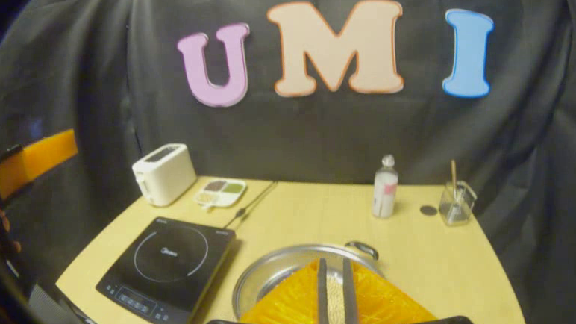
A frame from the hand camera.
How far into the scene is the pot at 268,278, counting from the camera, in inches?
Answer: 16.2 in
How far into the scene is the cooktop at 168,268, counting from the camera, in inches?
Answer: 17.3 in
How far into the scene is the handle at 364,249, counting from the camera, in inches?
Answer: 17.0 in
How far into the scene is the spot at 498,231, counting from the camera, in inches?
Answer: 26.0 in
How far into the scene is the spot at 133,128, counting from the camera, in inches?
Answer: 36.7 in
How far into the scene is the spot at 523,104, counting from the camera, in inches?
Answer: 18.3 in
